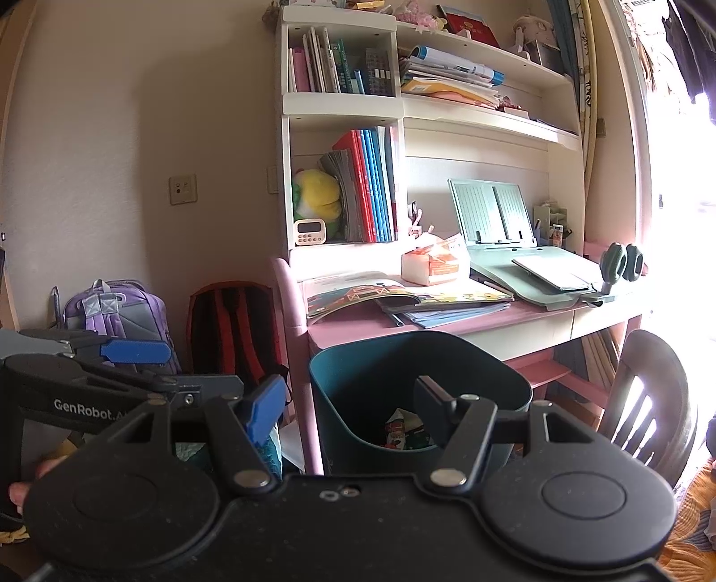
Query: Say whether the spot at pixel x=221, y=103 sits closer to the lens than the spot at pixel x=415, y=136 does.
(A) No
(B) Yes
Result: B
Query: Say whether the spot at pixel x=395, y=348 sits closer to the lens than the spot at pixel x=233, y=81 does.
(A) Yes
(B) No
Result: A
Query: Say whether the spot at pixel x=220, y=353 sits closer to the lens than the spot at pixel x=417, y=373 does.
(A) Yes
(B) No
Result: B
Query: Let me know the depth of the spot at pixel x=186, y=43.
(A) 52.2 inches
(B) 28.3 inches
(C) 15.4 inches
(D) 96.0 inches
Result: B
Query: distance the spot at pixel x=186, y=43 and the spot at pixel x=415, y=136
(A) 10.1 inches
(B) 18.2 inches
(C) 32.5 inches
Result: C
